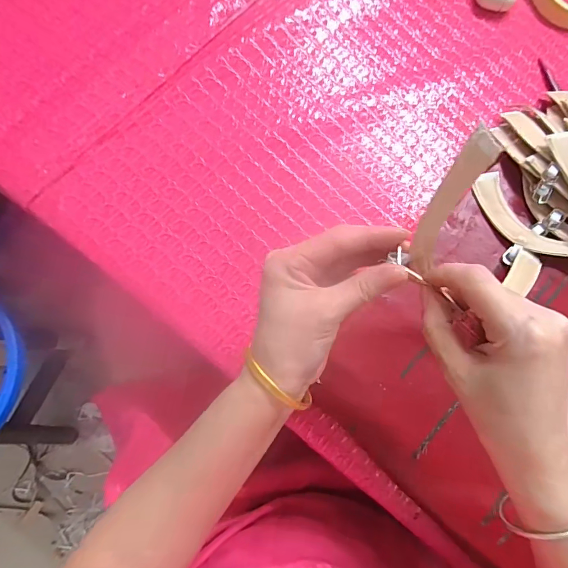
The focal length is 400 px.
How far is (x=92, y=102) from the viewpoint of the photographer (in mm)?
393

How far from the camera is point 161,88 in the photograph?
15.56 inches

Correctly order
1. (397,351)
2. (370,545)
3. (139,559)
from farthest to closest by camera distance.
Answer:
(370,545) → (397,351) → (139,559)

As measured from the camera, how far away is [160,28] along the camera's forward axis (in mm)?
407

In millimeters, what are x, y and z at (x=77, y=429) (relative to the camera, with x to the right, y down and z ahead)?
(-508, 373, 1073)

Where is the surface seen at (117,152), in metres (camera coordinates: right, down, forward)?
(-0.142, -0.113, 0.384)

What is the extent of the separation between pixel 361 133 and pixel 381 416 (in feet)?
0.86

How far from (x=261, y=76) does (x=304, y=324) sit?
281 mm

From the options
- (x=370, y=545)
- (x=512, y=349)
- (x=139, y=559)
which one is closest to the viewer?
(x=512, y=349)

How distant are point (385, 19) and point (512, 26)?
5.37 inches

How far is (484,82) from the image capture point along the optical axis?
391 millimetres

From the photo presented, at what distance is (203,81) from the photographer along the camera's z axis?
0.40 metres

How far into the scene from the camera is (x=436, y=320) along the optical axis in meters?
0.20

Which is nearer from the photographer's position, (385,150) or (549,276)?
(549,276)

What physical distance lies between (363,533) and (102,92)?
1.539 ft

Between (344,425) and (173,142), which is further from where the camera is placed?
(173,142)

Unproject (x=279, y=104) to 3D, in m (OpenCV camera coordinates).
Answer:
(0.000, -0.168, 0.391)

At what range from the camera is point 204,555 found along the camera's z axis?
366 mm

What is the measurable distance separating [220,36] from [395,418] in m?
0.39

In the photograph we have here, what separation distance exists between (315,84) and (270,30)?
6.7 cm

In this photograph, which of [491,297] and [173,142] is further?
[173,142]

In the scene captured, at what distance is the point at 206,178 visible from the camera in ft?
1.24

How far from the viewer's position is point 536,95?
38.7cm
